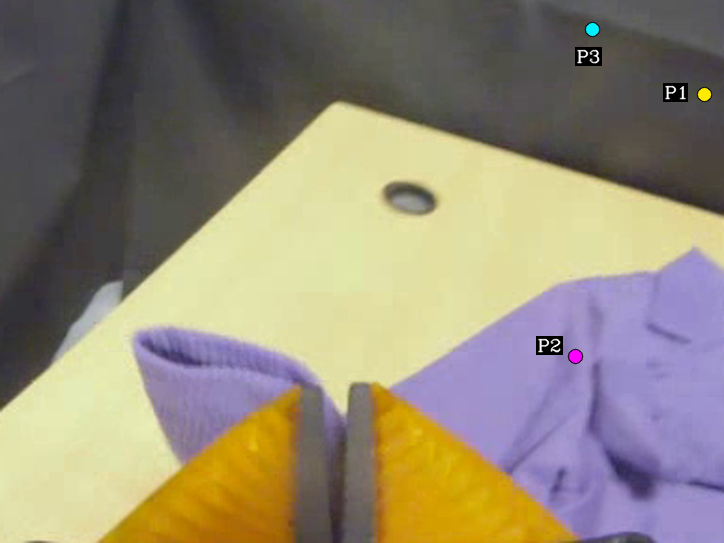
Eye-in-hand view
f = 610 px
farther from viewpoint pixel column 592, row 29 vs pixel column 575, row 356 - pixel column 592, row 29
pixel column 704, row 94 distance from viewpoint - 0.57m
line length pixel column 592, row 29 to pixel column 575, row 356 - 0.43m
